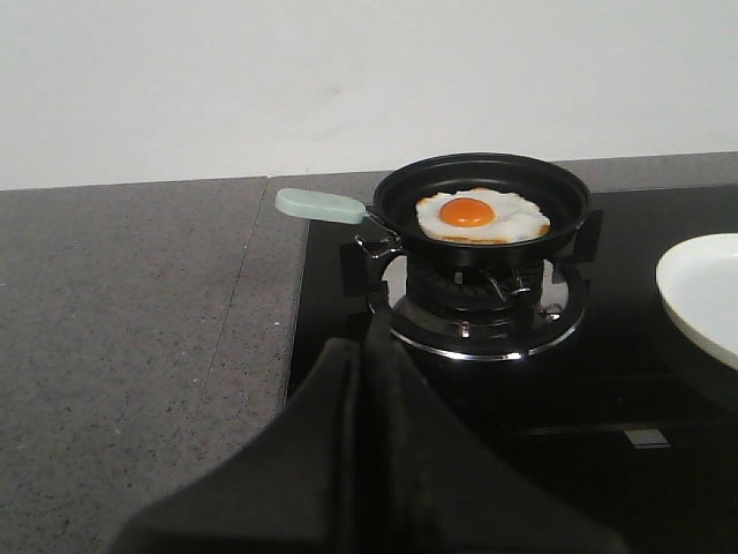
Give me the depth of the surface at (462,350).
0.407 metres
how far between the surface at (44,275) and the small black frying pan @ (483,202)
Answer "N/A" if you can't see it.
0.415 metres
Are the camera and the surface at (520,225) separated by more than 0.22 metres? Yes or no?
yes
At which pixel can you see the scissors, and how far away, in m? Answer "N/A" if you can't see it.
N/A
